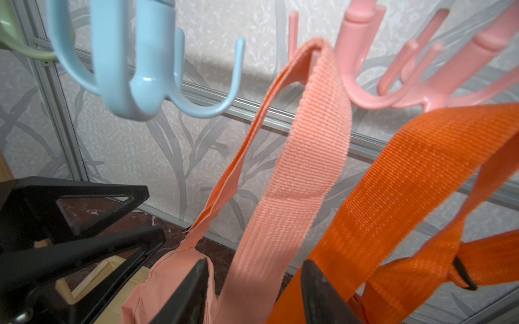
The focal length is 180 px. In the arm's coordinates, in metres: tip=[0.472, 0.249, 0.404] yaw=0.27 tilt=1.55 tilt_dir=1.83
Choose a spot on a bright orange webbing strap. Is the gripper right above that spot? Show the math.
Bright orange webbing strap: pixel (451, 141)
Spot straight below the gripper: (254, 266)
Error right in the image: about 0.075 m
Error up in the image: about 0.015 m
Image right, in the arm's axes = (cos(yaw), sin(yaw)) = (cos(0.27), sin(0.27)) = (0.964, 0.267)
Image up, in the arm's axes = (-sin(yaw), cos(yaw)) = (-0.267, 0.964)
Move = error right * image right + error up * image up = 0.075 * (0.964, 0.267) + 0.015 * (-0.267, 0.964) = (0.068, 0.034) m
Goal = tip + move = (0.472, 0.249) + (0.068, 0.034) = (0.540, 0.283) m
Distance to move = sqrt(0.068^2 + 0.034^2) = 0.076 m
Lined up (within 0.02 m)? 0.076 >= 0.02, so no
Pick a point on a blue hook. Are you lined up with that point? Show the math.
Blue hook: pixel (134, 99)
Spot straight below the gripper: (254, 266)
Error right in the image: about -0.061 m
Error up in the image: about 0.018 m
Image right, in the arm's axes = (cos(yaw), sin(yaw)) = (cos(0.27), sin(0.27)) = (0.964, 0.267)
Image up, in the arm's axes = (-sin(yaw), cos(yaw)) = (-0.267, 0.964)
Move = error right * image right + error up * image up = -0.061 * (0.964, 0.267) + 0.018 * (-0.267, 0.964) = (-0.064, 0.001) m
Goal = tip + move = (0.472, 0.249) + (-0.064, 0.001) = (0.408, 0.250) m
Distance to move = sqrt((-0.064)^2 + 0.001^2) = 0.064 m
Lined up (within 0.02 m)? 0.064 >= 0.02, so no
